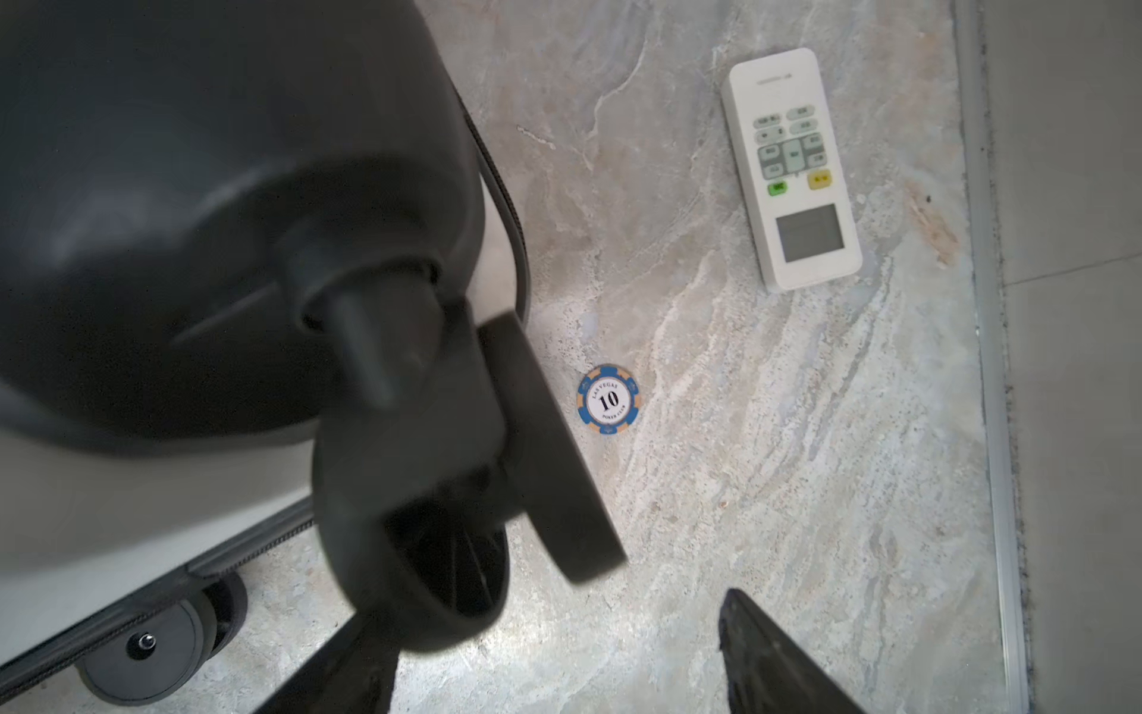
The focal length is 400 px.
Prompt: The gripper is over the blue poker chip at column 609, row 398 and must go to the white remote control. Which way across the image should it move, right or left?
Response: right

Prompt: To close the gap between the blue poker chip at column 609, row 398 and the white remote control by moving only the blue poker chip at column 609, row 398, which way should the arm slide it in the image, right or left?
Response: right

